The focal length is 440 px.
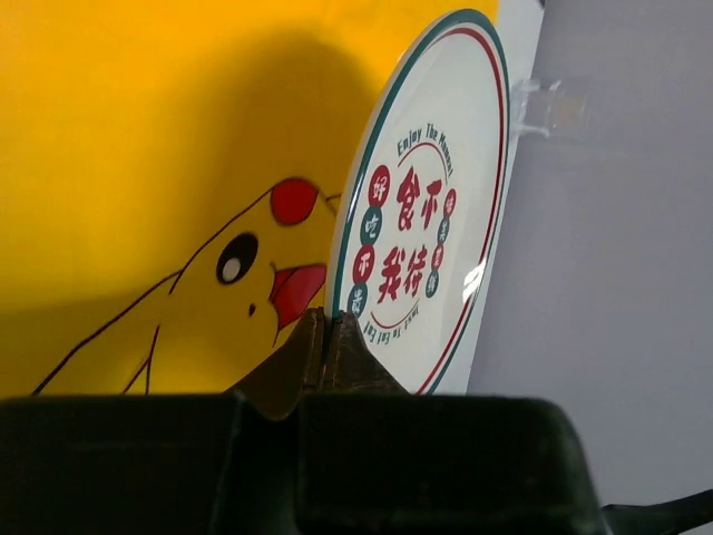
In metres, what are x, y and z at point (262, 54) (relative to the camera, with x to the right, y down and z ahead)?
(-0.038, -0.097, 0.194)

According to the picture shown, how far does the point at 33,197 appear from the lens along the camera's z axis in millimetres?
133

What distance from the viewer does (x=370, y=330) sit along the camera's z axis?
0.211 m

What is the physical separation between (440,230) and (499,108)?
0.248 ft

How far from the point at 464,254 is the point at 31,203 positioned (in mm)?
235

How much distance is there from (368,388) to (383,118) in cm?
9.8

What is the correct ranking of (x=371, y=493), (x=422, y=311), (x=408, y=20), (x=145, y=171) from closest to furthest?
(x=371, y=493) < (x=145, y=171) < (x=422, y=311) < (x=408, y=20)

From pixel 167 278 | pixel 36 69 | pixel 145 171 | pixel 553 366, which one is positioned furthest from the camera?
pixel 553 366

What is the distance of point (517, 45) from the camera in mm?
527

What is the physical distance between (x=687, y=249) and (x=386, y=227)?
0.614 meters

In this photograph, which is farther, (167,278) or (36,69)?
(167,278)

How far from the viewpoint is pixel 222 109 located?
18.3 cm

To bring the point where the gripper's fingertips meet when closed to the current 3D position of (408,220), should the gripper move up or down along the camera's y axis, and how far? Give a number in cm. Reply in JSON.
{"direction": "up", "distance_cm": 4.2}

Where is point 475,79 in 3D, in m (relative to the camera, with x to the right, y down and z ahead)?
(0.062, -0.094, 0.212)

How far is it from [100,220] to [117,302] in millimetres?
33

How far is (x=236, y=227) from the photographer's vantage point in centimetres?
20.8

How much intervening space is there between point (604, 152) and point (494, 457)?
0.724 meters

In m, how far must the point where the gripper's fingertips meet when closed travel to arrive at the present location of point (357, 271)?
0.037

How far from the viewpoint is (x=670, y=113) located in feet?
1.907

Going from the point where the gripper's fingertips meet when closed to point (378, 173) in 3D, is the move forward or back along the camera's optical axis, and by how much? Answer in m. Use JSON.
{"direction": "forward", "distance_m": 0.023}

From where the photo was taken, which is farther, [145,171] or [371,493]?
[145,171]

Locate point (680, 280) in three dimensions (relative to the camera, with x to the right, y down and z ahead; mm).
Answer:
(473, 12, 615)

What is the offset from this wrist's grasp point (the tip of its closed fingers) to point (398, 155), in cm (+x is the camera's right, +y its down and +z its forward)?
(2.6, -6.6, 3.5)

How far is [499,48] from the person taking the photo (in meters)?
0.211

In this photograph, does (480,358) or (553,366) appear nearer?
(553,366)

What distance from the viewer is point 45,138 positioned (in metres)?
0.132

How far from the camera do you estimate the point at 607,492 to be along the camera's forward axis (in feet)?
2.384
